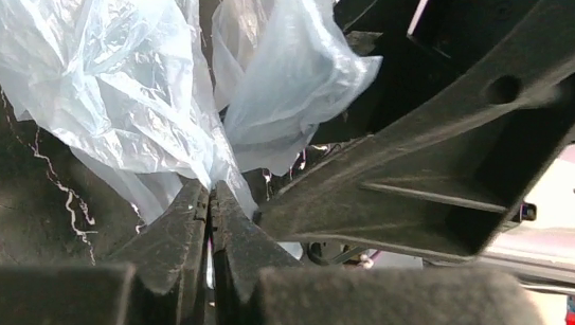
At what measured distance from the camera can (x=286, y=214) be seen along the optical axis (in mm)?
141

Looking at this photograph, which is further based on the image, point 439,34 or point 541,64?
point 439,34

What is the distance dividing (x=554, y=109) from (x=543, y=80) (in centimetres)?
1.9

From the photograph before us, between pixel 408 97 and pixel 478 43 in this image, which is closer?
pixel 478 43

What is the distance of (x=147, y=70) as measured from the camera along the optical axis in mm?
132

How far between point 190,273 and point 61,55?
0.279ft

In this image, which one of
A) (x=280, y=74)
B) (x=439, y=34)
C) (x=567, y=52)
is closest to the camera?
(x=567, y=52)

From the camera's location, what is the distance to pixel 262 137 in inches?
6.28

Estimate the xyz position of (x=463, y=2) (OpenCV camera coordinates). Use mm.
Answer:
(62, -57, 170)

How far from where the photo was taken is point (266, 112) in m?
0.15

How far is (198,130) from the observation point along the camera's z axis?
0.14 m

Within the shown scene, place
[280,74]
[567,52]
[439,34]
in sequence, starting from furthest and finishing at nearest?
[439,34], [280,74], [567,52]

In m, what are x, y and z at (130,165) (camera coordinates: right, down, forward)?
(-0.045, 0.001, 0.128)

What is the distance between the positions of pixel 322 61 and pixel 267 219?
0.05 meters

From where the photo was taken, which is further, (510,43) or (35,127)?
(35,127)

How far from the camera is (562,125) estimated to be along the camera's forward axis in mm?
141

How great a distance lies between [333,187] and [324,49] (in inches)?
1.64

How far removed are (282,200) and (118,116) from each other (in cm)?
5.5

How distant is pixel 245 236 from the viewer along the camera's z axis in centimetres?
9.6

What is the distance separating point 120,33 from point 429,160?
0.340 feet

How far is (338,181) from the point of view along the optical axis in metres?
0.14

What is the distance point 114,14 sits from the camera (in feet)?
0.43

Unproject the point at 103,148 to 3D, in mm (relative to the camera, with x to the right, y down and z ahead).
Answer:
(-53, -4, 126)
